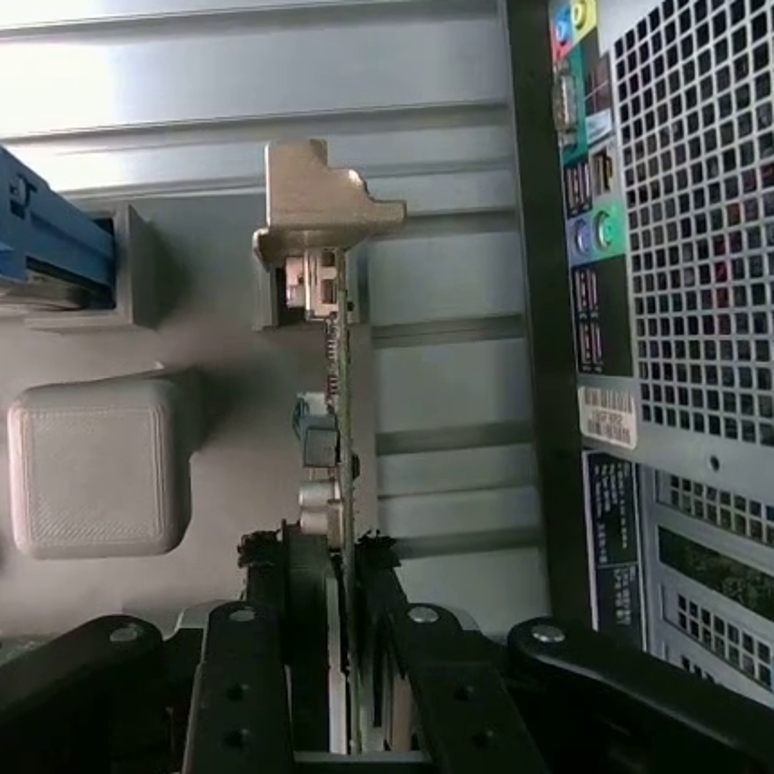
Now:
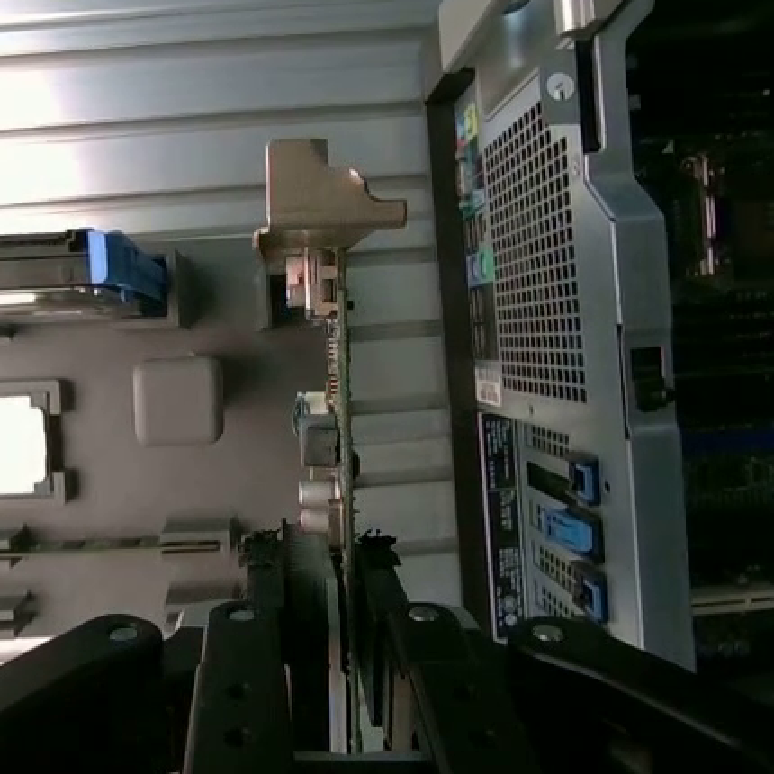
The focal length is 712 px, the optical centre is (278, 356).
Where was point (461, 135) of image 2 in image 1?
[563, 37]
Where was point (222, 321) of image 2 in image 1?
[205, 317]
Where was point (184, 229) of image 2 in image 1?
[149, 183]
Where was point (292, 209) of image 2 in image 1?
moved
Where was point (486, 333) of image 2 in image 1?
[606, 335]
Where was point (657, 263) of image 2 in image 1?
out of view
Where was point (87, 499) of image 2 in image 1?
[5, 578]
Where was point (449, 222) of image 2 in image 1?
[539, 171]
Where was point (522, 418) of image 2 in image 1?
[691, 474]
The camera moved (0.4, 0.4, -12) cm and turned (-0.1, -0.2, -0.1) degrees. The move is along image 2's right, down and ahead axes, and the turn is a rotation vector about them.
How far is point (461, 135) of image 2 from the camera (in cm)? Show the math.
Same point in image 1: (563, 37)
Lens distortion: small
With the camera's turn undone = (563, 37) rotated by (0.1, 0.2, 0.1) degrees = (567, 36)
Parallax in x = 567 - 461 = 106 px
Pixels from centre = 567 - 278 = 289 px
Depth = (focal length · move right - pixels from centre · move ahead) / parallax = (712 · 0.4 - 289 · (-12)) / 106 = (284.8 - (-3468)) / 106 = 3752.8 / 106 = 35.4 cm
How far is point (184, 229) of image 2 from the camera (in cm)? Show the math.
Same point in image 1: (149, 183)
Lens distortion: small
With the camera's turn undone = (149, 183) rotated by (0.1, 0.2, 0.1) degrees = (152, 182)
Parallax in y = 182 - 229 = -47 px
Pixels from centre = 182 - 356 = -174 px
Depth = (focal length · move down - pixels from centre · move ahead) / parallax = (712 · 0.4 - (-174) · (-12)) / (-47) = (284.8 - 2088) / (-47) = -1803.2 / (-47) = 38.4 cm
